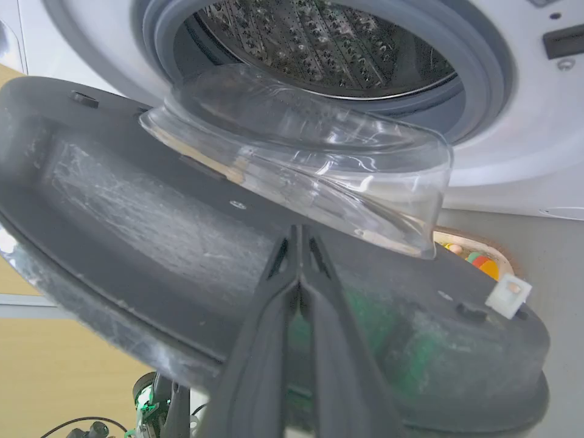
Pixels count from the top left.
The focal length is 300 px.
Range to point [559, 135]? 25.5 centimetres
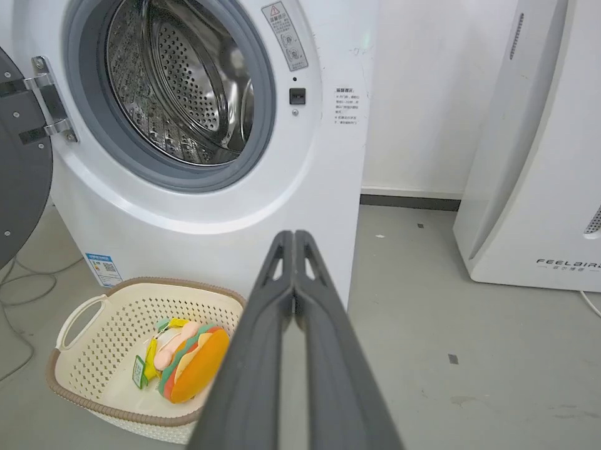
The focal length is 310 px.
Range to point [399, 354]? 62.8 centimetres
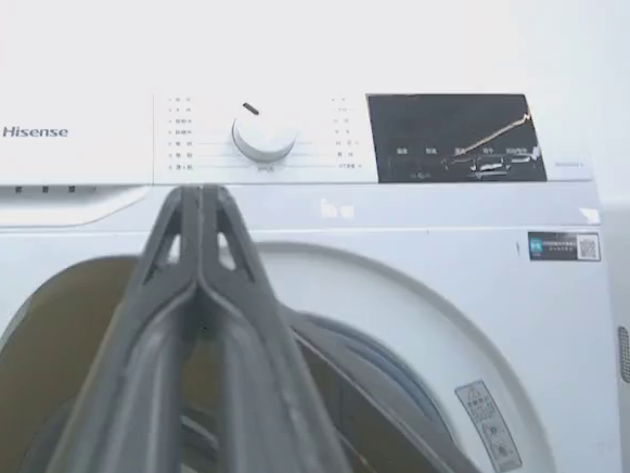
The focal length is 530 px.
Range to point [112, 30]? 86.3 centimetres
